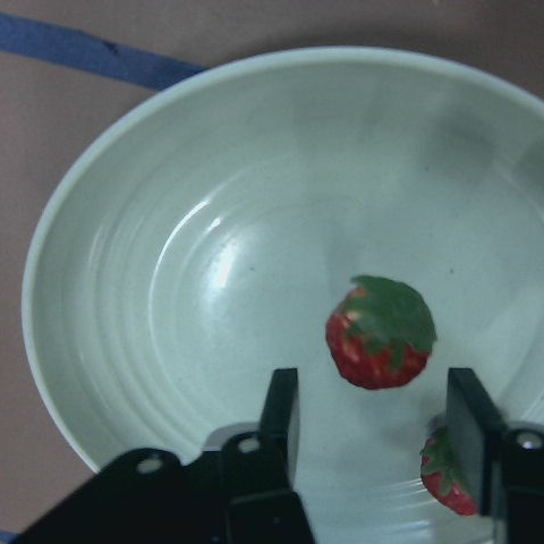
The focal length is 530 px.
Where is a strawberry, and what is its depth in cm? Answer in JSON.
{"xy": [381, 329], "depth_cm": 16.6}
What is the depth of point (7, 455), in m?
0.227
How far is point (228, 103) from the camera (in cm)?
13.0
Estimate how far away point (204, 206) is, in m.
0.157
